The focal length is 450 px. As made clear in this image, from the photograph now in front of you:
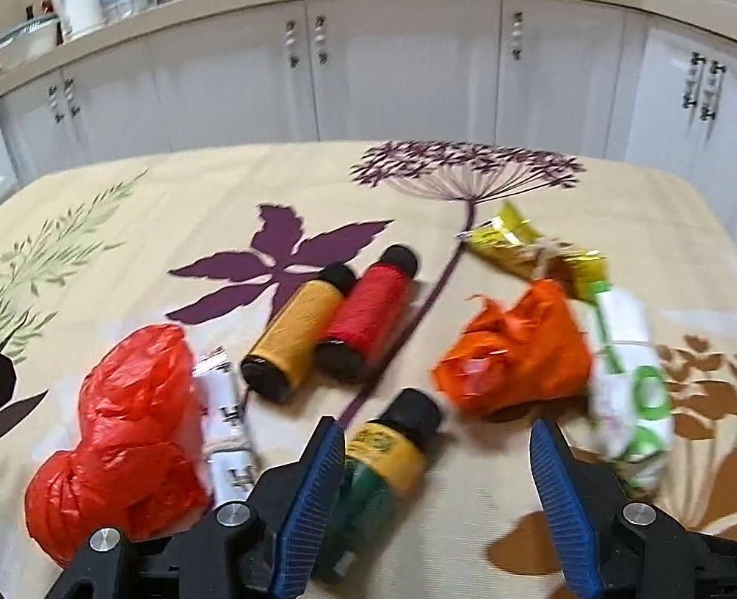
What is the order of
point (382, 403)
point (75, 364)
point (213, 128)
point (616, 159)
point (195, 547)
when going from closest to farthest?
point (195, 547), point (382, 403), point (75, 364), point (616, 159), point (213, 128)

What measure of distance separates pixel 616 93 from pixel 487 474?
1.075 m

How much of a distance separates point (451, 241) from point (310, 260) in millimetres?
77

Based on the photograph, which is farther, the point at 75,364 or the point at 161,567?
the point at 75,364

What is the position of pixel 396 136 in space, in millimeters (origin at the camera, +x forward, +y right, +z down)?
(1059, 61, -400)

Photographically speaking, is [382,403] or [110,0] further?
[110,0]

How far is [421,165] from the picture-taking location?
12.53 inches

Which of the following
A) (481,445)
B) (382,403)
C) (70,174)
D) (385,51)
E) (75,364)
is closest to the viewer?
(481,445)

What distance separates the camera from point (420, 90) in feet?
3.193

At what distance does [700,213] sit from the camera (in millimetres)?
244

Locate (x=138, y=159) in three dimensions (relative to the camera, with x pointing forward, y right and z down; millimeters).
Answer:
(428, -253, -149)

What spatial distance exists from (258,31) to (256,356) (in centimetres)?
100.9

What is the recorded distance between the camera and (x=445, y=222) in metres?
0.259

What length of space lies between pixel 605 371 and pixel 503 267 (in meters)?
0.098

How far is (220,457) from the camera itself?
0.466 feet

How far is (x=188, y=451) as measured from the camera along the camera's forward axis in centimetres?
14.5

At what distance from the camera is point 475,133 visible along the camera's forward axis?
3.371 ft

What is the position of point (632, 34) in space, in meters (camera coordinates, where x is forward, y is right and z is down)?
(0.774, 0.573, -0.623)

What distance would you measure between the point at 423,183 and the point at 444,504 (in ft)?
0.720

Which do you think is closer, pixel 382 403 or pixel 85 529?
pixel 85 529

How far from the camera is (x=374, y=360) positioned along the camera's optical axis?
0.172 m

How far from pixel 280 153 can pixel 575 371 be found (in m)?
0.309

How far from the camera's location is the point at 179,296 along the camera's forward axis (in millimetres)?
232
